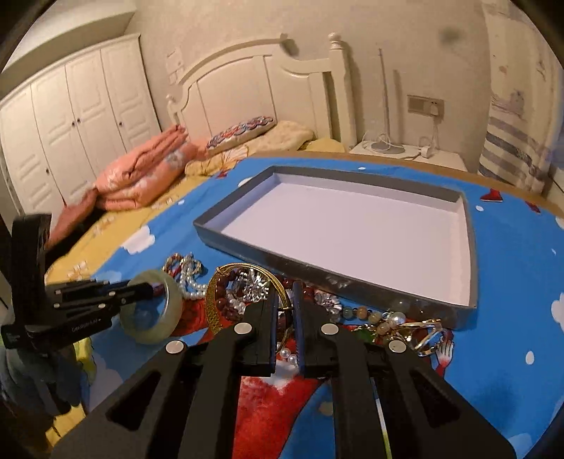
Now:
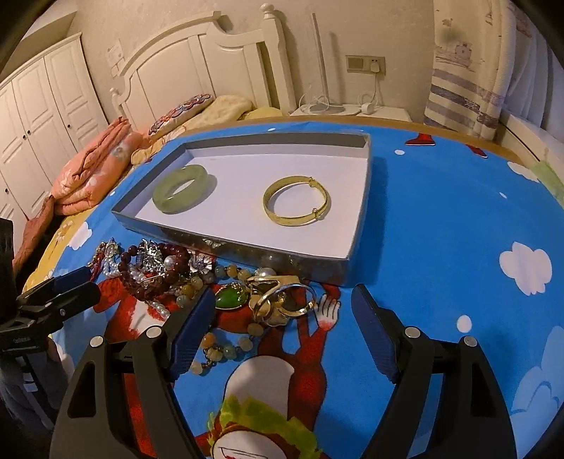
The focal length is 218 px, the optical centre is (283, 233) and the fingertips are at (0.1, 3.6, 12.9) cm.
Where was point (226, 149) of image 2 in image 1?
[315, 180]
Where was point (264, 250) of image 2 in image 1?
[398, 294]
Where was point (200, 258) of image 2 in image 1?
[326, 297]
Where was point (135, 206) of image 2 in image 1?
[220, 222]
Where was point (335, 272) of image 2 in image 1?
[450, 317]
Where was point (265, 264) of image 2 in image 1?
[395, 308]
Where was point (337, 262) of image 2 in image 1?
[457, 308]
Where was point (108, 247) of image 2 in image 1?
[185, 262]
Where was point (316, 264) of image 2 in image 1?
[438, 309]
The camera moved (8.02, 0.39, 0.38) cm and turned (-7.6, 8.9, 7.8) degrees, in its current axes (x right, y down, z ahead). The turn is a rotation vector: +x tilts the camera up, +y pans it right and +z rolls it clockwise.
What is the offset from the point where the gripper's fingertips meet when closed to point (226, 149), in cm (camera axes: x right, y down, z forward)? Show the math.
Match in image 1: (315, 180)
Lens distortion: too large to triangulate
Depth by eye ≈ 30.1 cm
Right of the camera ≈ -8.6 cm
Down from the camera ≈ -12.6 cm
From the fingertips = (right, down, depth) - fingertips = (-8.6, -12.6, 30.1) - (0.1, 3.6, 12.9) = (-8.7, -16.2, 17.2) cm
Is that point where the fingertips would close? no
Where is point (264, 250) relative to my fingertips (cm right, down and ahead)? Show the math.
Match in image 1: (398, 294)
Lens distortion: too large to triangulate
Depth by eye ≈ 13.6 cm
Right of the camera = (x - centre x) × depth / focal length = (264 - 283) × 13.6 / 218 = -1.2 cm
Down from the camera = (y - centre y) × depth / focal length = (250 - 233) × 13.6 / 218 = 1.1 cm
From the fingertips = (right, down, depth) - fingertips = (-1.2, 1.1, 13.6) - (0.1, 3.6, 12.9) = (-1.3, -2.5, 0.7) cm
Is that point where the fingertips would close? no
